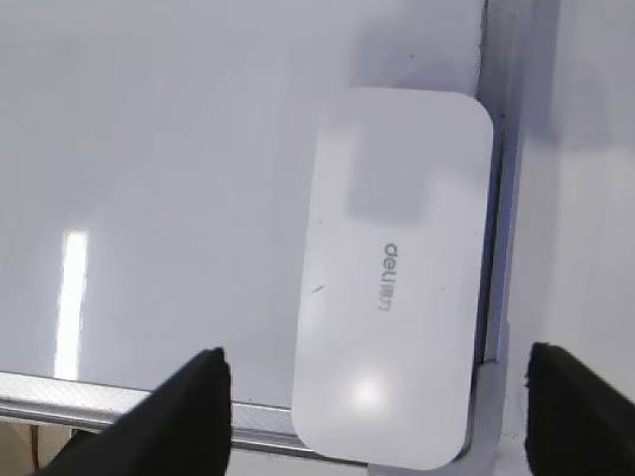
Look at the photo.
Query: How far do the fingertips need to slide left or right to match up with the blackboard near [166, 178]? (Unit: cm) Digits only. Use signs: + is left.
Result: 8.5
Query: Give me the fingertip distance to the eraser near [390, 278]. (Unit: cm) Digits only.
Result: 9.0
Query: how far is the blackboard near [166, 178] in front of gripper along the direction its pointing
(Unit: cm) Digits only.
Result: 14.0
